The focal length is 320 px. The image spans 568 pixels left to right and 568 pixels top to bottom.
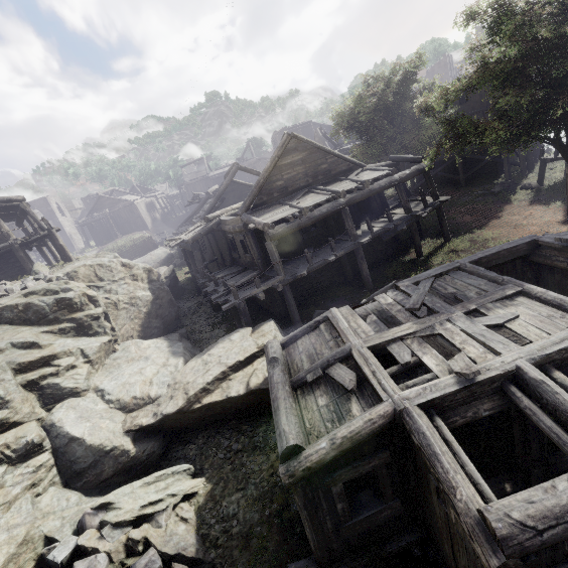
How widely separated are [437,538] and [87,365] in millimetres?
12761

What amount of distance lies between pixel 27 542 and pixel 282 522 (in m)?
6.22

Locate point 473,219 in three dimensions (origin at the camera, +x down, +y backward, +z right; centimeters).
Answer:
(-457, -2235, 1333)

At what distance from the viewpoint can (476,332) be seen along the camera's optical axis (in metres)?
6.89

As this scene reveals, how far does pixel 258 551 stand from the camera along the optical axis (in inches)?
290

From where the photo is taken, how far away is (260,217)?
1598cm

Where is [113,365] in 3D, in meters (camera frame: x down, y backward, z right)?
(3.54, -14.27, -7.47)

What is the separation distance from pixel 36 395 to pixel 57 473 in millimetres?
2816

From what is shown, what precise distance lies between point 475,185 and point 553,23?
60.3 feet

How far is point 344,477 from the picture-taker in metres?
6.01

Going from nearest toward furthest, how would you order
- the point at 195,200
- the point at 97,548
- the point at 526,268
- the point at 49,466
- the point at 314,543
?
the point at 314,543, the point at 97,548, the point at 49,466, the point at 526,268, the point at 195,200

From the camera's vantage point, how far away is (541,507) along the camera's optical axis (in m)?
3.83

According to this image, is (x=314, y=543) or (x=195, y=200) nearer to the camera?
(x=314, y=543)

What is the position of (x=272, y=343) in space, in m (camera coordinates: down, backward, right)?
(1.81, -9.81, -0.34)

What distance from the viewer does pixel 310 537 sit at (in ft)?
20.8

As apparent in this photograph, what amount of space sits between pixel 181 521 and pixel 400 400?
6.86 metres

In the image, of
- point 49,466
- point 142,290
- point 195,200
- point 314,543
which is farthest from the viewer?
point 195,200

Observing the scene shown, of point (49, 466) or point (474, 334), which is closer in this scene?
point (474, 334)

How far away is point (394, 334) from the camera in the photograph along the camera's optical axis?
25.7ft

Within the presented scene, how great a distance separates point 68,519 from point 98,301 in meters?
8.87

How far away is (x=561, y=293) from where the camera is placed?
9.90 m

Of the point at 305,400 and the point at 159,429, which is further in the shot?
the point at 159,429

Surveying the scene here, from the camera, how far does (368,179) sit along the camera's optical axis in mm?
17021
